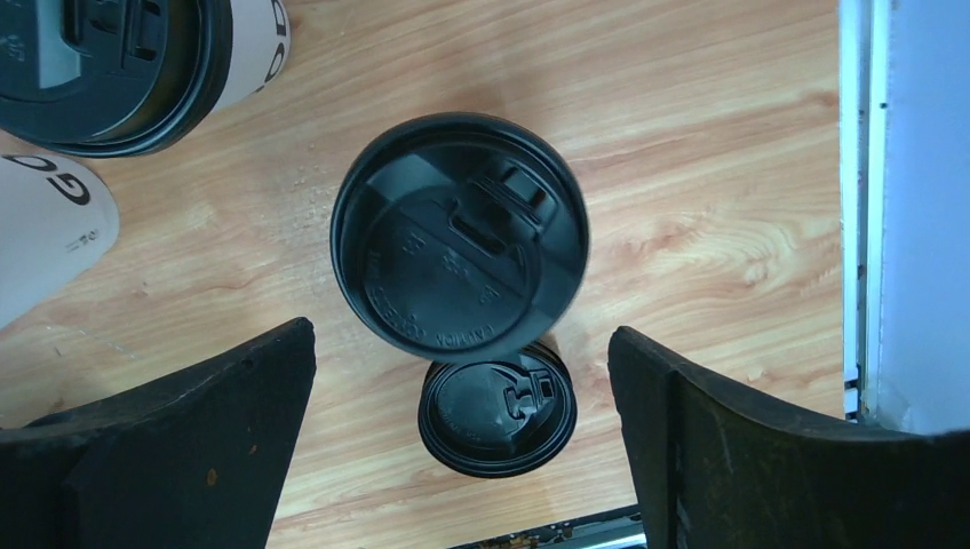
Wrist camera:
<question>Could you tell me the width of the black lid at (459, 231)?</question>
<answer>A grasp on the black lid at (459, 231) requires a jaw opening of about 9 centimetres.</answer>
<question>What's the as-the-crow-flies distance from the coffee cup at (122, 68) to the black lid at (459, 231)?</question>
<answer>Going straight from the coffee cup at (122, 68) to the black lid at (459, 231) covers 10 centimetres.</answer>
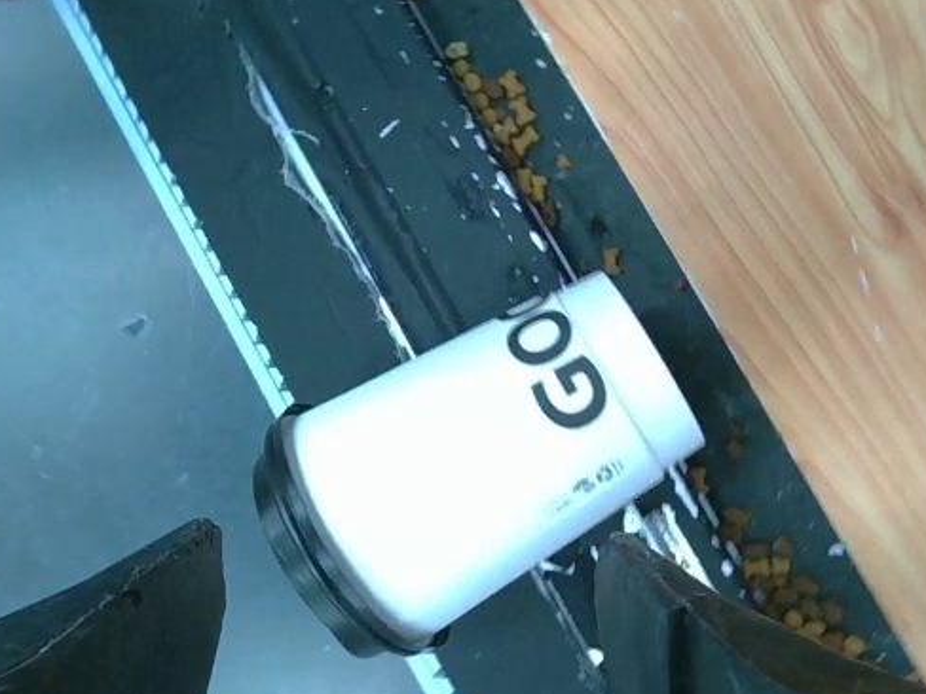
<question>Could you tell me the width of the white paper cup?</question>
<answer>A grasp on the white paper cup requires a jaw opening of about 7 centimetres.</answer>
<question>What's the as-the-crow-flies distance from the black lid at (333, 598) to the white paper cup at (433, 480)?</question>
<answer>Going straight from the black lid at (333, 598) to the white paper cup at (433, 480) covers 4 centimetres.</answer>
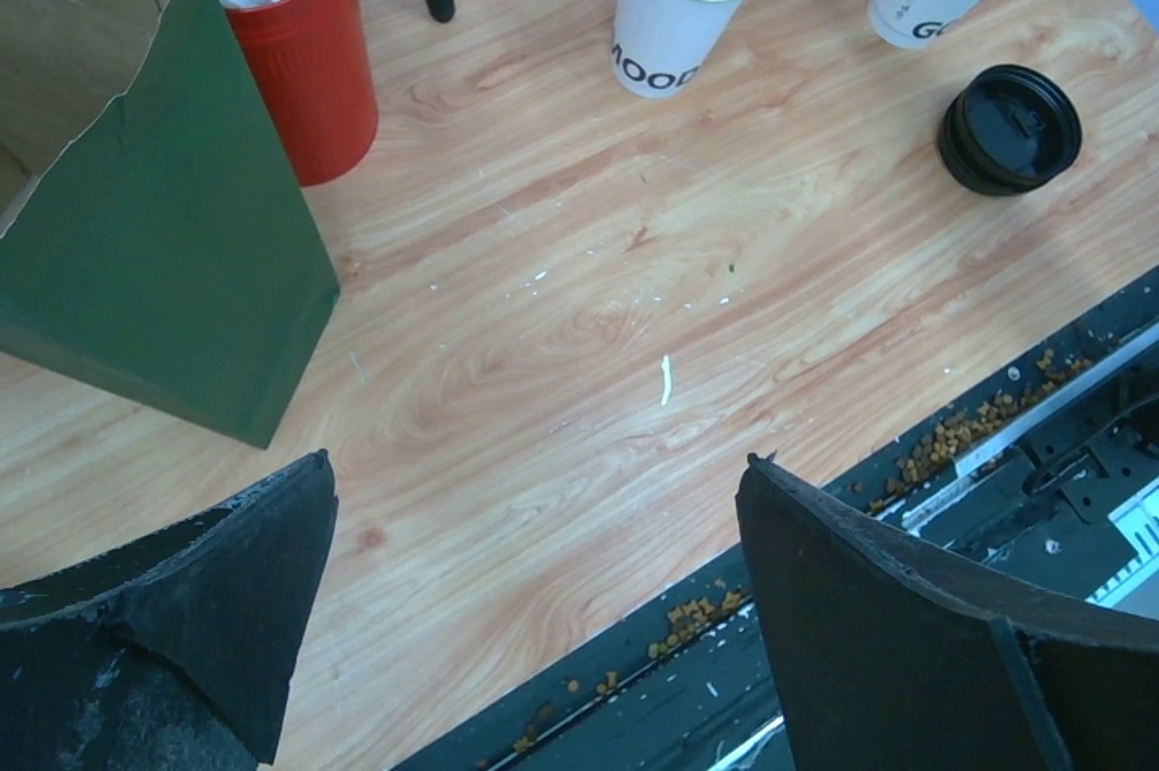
<question>What's the as-the-crow-flies distance from the black lid at (1009, 140) to the white cup at (657, 49)?</question>
<answer>Going straight from the black lid at (1009, 140) to the white cup at (657, 49) covers 27 centimetres.</answer>
